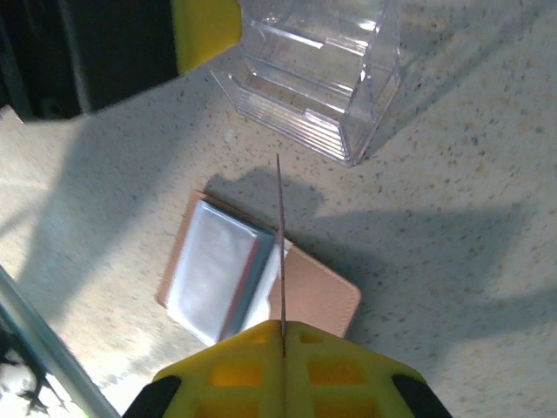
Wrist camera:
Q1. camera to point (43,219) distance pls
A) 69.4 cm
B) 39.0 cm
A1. B

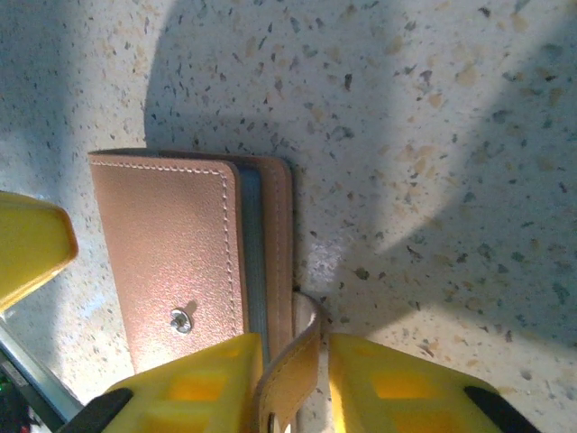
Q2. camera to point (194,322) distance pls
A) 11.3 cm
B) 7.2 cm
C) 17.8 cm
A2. A

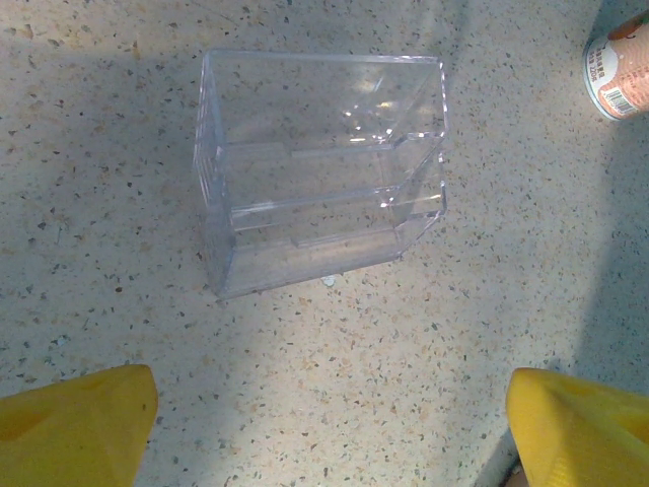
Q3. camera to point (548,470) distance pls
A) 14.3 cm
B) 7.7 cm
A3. B

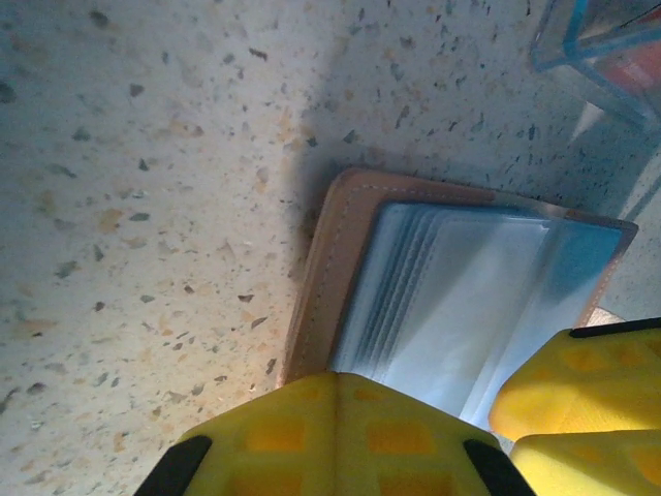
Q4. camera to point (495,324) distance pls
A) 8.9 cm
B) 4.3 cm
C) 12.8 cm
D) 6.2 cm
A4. C

